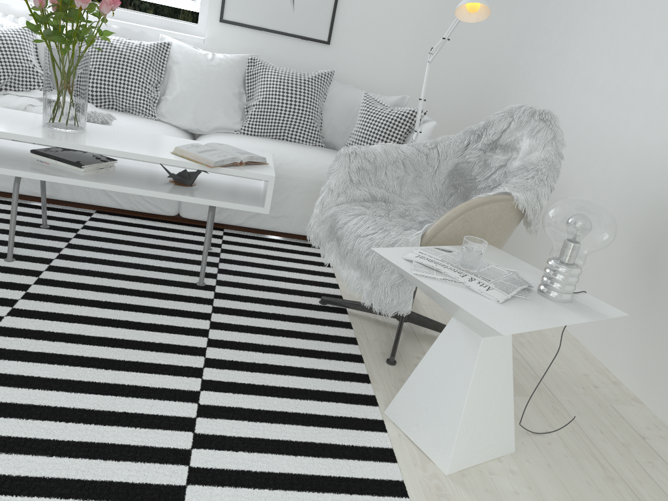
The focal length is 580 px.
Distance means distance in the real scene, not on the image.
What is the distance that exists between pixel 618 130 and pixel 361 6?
1.92 metres

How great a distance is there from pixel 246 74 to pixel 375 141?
2.98 ft

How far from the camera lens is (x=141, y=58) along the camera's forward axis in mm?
3265

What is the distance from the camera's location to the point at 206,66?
3.34 meters

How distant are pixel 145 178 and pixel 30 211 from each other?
32.6 inches

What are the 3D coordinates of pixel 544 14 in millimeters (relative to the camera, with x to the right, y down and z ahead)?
(1237, -1390, 3401)

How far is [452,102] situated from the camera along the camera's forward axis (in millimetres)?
4069

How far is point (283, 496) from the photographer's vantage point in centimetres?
140

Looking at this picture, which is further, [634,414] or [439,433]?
[634,414]

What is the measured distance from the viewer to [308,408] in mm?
1756

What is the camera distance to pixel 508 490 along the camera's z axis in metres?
1.59

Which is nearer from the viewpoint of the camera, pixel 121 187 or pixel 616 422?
pixel 616 422

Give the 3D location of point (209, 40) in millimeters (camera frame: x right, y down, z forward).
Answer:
(-800, -1349, 3722)

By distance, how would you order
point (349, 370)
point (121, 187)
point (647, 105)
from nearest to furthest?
point (349, 370) → point (121, 187) → point (647, 105)

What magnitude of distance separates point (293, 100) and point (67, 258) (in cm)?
158

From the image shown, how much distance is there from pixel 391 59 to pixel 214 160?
6.92 ft

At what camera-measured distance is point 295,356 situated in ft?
6.66

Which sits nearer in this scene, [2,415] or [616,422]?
[2,415]

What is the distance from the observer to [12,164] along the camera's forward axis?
222 cm

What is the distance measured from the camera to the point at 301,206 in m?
3.07

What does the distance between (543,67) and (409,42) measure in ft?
3.13

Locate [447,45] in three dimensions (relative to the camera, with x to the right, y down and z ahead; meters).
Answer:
(0.77, -1.39, 3.92)

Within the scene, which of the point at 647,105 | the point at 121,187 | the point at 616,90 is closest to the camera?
the point at 121,187
